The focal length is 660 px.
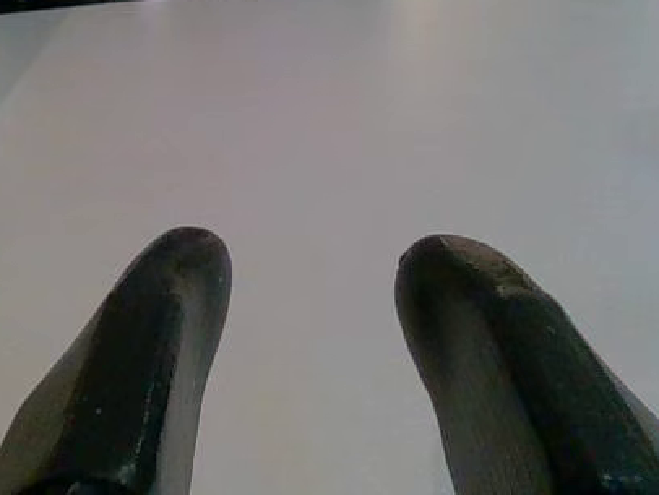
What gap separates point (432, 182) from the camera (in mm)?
322

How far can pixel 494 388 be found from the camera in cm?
7.4

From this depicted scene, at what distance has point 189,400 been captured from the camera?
0.246ft

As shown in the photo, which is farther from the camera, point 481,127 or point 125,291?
point 481,127

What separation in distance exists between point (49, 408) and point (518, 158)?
0.31 m

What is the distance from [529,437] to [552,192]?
261mm

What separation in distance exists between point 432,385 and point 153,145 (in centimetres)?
30.7

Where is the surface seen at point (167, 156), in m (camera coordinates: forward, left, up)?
(0.359, 0.090, 0.051)

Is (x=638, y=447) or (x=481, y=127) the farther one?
(x=481, y=127)

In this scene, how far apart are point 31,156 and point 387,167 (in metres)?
0.20

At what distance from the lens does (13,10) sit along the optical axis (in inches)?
28.91

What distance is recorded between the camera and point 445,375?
0.304ft

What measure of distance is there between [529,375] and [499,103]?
1.141 ft

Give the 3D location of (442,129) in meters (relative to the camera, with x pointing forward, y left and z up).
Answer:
(0.369, -0.061, 0.066)

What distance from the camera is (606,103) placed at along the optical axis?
0.39 m

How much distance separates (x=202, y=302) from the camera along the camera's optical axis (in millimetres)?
85

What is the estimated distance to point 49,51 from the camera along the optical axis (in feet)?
1.76

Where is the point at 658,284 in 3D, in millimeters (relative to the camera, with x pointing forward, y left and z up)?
(253, -119, -13)

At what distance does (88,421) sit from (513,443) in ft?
0.14

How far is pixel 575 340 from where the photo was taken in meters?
0.07
